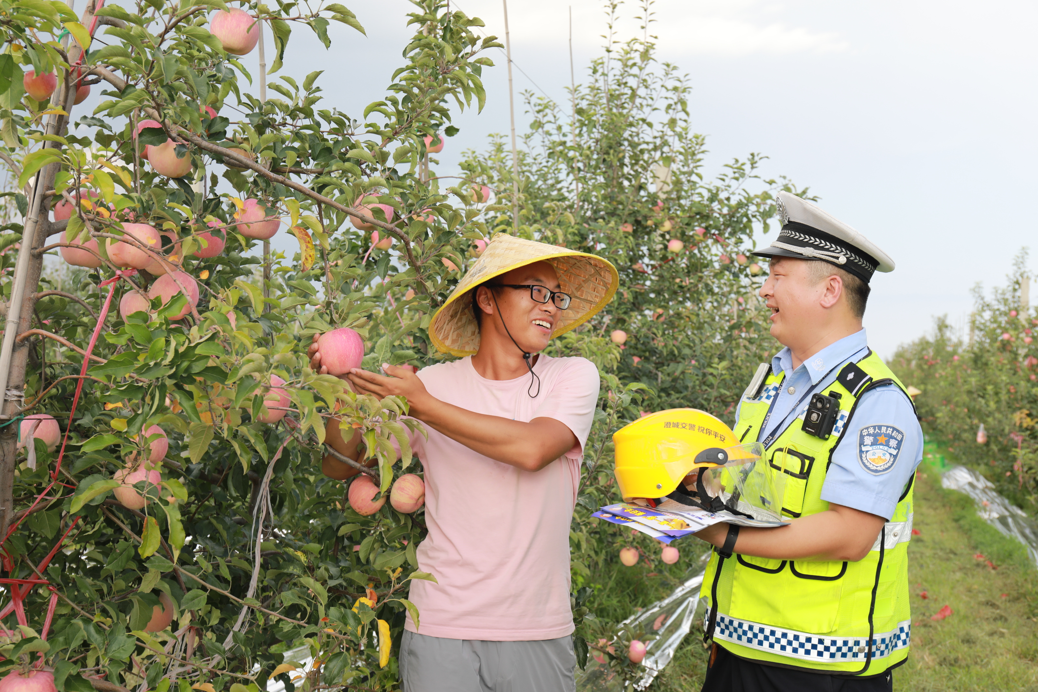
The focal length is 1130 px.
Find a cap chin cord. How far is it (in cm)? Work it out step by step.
Position in the image: (520, 348)
Edge pixels: (489, 289), (539, 394)
Span in pixels = √((539 − 489)² + (394 − 289)²) = 116 px
True span ≈ 24.5 cm
Distance = focal length × true span ÷ span in pixels = 1130 × 24.5 ÷ 116 = 238.7 cm
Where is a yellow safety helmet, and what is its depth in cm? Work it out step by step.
Position in the image: (669, 450)
Edge pixels: (614, 470), (731, 430)
Span in pixels = √((731 − 614)² + (470 − 430)²) = 124 px
True span ≈ 24.2 cm
Distance = focal length × true span ÷ span in pixels = 1130 × 24.2 ÷ 124 = 220.5 cm
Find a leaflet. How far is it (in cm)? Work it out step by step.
Position in the image: (633, 526)
Edge pixels: (594, 512), (673, 540)
Span in pixels = √((673 − 594)² + (540 − 512)²) = 84 px
True span ≈ 14.8 cm
Distance = focal length × true span ÷ span in pixels = 1130 × 14.8 ÷ 84 = 199.1 cm
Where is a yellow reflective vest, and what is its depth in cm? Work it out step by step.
Position in the image: (803, 588)
Edge pixels: (813, 669), (825, 389)
Span in pixels = √((825 − 813)² + (669 − 389)²) = 280 px
True span ≈ 55.5 cm
Distance = focal length × true span ÷ span in pixels = 1130 × 55.5 ÷ 280 = 224.0 cm
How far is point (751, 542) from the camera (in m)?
2.176
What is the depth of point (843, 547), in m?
2.146
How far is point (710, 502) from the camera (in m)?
2.203
